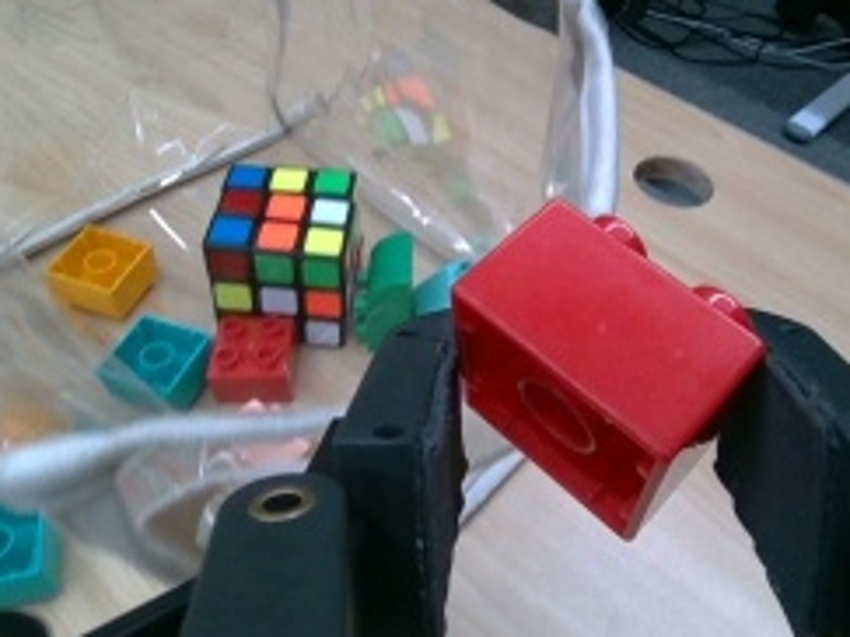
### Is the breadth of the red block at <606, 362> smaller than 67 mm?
Yes.

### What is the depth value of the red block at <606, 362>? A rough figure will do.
It's about 9 cm away.

